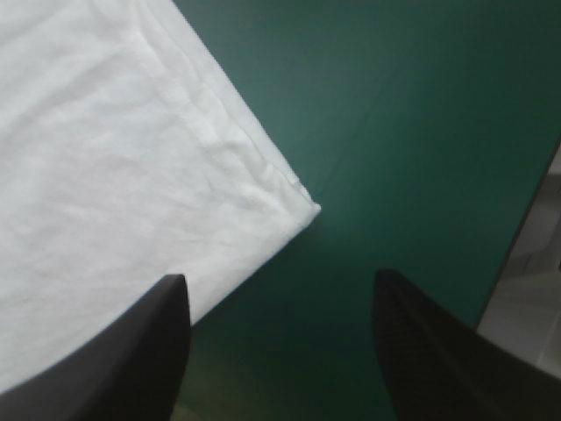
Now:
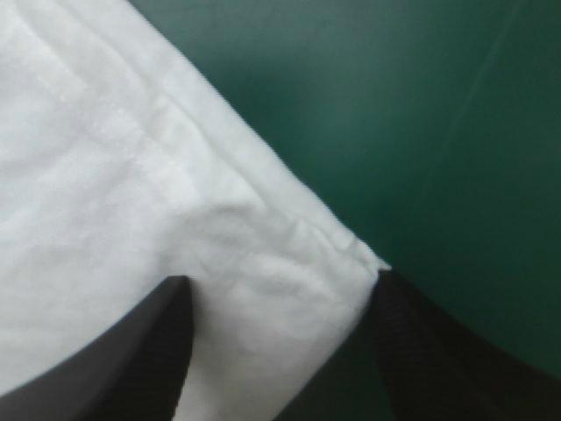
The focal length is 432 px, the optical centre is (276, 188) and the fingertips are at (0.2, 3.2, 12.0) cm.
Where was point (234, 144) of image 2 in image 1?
[239, 114]
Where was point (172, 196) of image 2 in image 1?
[200, 136]
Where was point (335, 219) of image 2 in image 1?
[288, 167]
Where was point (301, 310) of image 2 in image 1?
[262, 219]
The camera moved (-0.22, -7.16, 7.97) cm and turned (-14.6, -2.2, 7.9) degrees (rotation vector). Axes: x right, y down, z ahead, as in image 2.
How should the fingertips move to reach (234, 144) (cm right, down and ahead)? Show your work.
Match in image 1: (239, 114)
Lens distortion: small
Without the rotation = (239, 114) rotated by (14.6, 2.2, -7.9) degrees = (235, -1)
Disparity in y = -1 − 144 = -145 px
Pixels from centre = -1 − 188 = -189 px
Depth = (focal length × move down − pixels from centre × move ahead) / disparity = (432 × (-7.16) − (-189) × 7.97) / (-145) = (-3093.12 − (-1506.33)) / (-145) = -1586.79 / (-145) = 10.9 cm
Right of the camera = (x − centre x) × depth / focal length = (234 − 276) × 10.9 / 432 = -1.1 cm
Down from the camera = (y − centre y) × depth / focal length = (144 − 188) × 10.9 / 432 = -1.1 cm
From the fingertips = (right, down, depth) − fingertips = (-1.1, -1.1, 10.9) − (0.2, 3.2, 12.0) = (-1.3, -4.3, -1.1) cm
Between the fingers? no
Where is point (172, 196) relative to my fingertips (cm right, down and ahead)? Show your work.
Match in image 1: (200, 136)
Lens distortion: small
Without the rotation = (200, 136) rotated by (14.6, 2.2, -7.9) degrees = (198, 30)
Disparity in y = 30 − 196 = -166 px
Pixels from centre = 30 − 188 = -158 px
Depth = (focal length × move down − pixels from centre × move ahead) / disparity = (432 × (-7.16) − (-158) × 7.97) / (-166) = (-3093.12 − (-1259.26)) / (-166) = -1833.86 / (-166) = 11.0 cm
Right of the camera = (x − centre x) × depth / focal length = (172 − 276) × 11.0 / 432 = -2.6 cm
Down from the camera = (y − centre y) × depth / focal length = (196 − 188) × 11.0 / 432 = 0.2 cm
From the fingertips = (right, down, depth) − fingertips = (-2.6, 0.2, 11.0) − (0.2, 3.2, 12.0) = (-2.8, -3.0, -1.0) cm
Between the fingers? no
